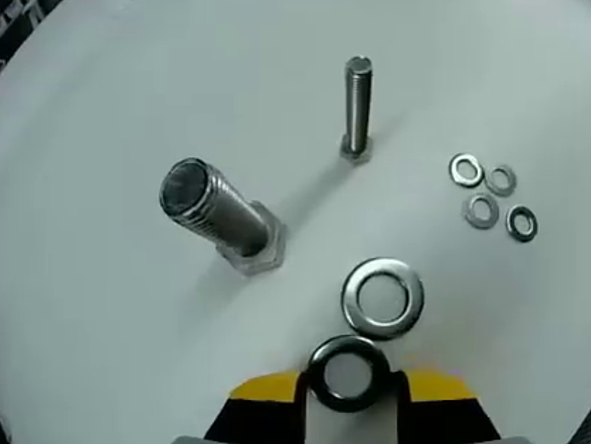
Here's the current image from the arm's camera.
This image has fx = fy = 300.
**How far into the scene is the thin stud at 357,108, counting from the camera? Tell me briefly.**
About 0.109 meters from the camera.

**If I'm looking through this camera, how far away is the large steel washer at 347,373? Answer in a sentence.**
I'd say 0.120 meters.

**what is distance of the white table at 131,80 to the camera
Answer in a sentence.**
The white table at 131,80 sits about 0.205 meters away.

